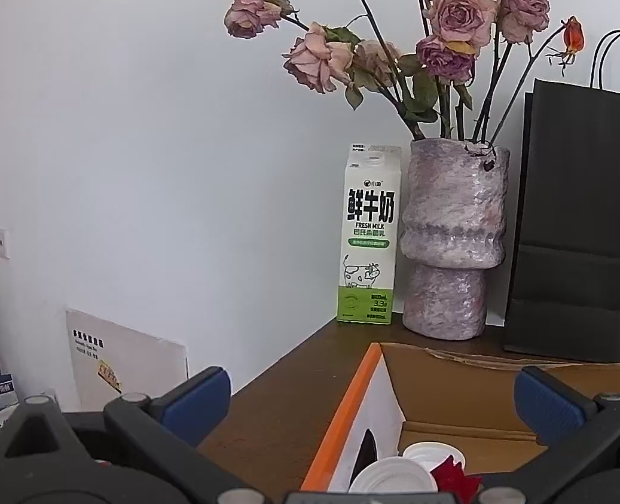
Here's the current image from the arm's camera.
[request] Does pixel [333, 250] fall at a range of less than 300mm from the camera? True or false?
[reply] False
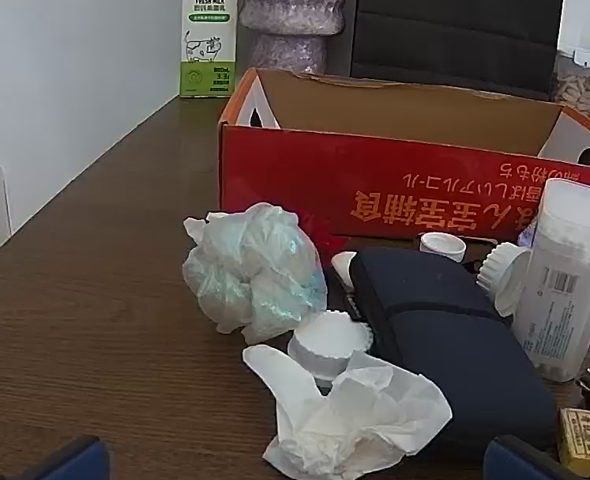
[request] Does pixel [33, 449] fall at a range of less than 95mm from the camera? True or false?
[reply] False
